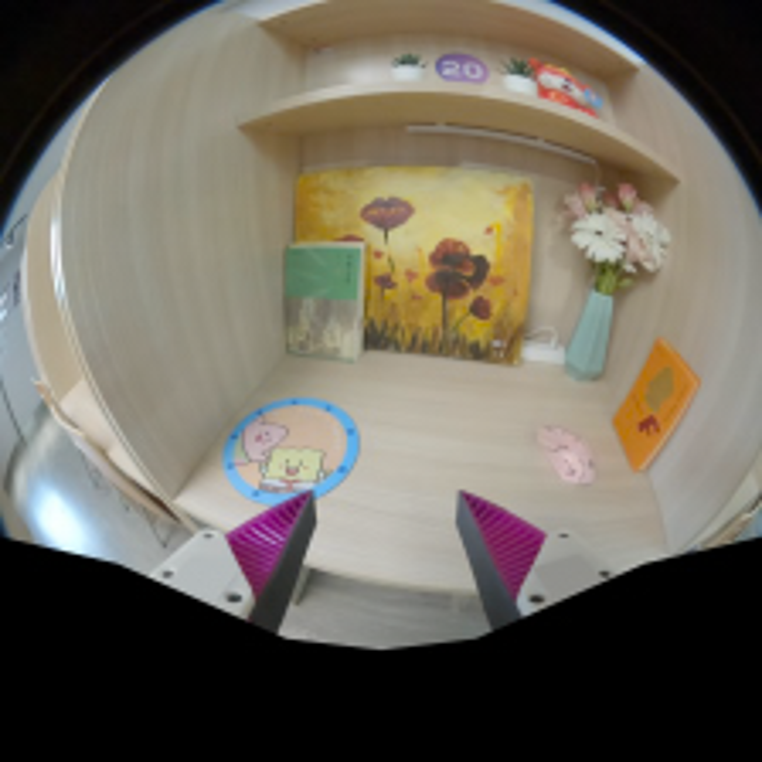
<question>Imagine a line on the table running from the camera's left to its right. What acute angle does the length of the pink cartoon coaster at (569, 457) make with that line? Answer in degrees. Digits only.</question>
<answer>68</answer>
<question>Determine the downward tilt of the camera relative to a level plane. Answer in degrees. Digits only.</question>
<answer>36</answer>
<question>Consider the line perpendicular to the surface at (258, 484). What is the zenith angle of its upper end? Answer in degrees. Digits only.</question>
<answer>0</answer>
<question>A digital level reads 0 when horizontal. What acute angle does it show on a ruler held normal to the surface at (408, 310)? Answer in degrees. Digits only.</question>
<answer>12</answer>
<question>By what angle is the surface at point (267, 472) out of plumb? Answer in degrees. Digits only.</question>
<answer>90</answer>
